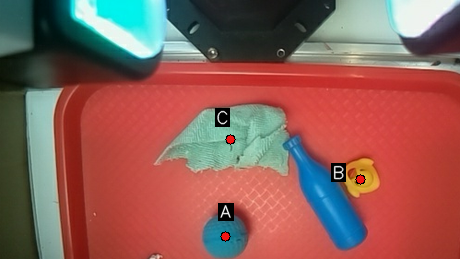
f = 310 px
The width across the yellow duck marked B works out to 3.2 centimeters.
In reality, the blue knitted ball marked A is 4.0 centimeters wide.
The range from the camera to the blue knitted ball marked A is 26.9 centimeters.
